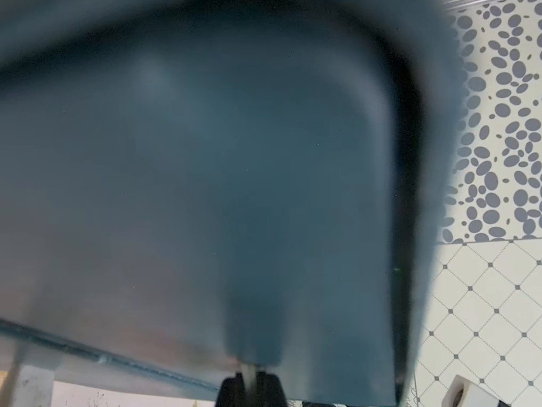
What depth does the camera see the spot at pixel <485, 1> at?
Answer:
Looks like 53.7 centimeters.
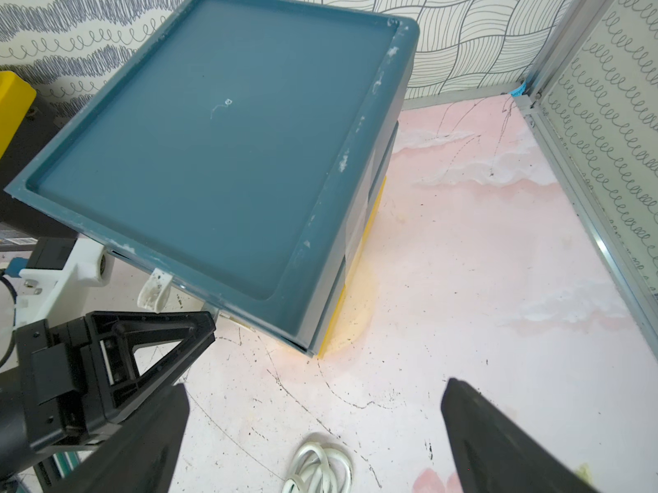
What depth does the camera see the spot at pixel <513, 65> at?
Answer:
Looks like 47.0 centimeters.
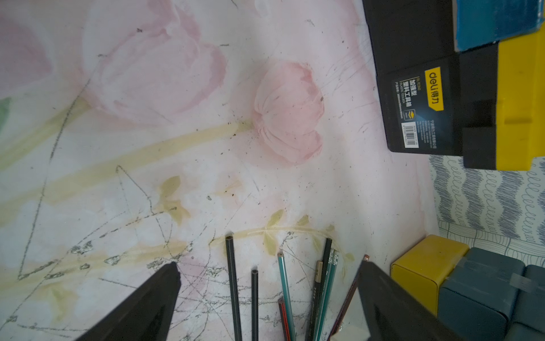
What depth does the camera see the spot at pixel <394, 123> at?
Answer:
Looks like 31.7 centimeters.
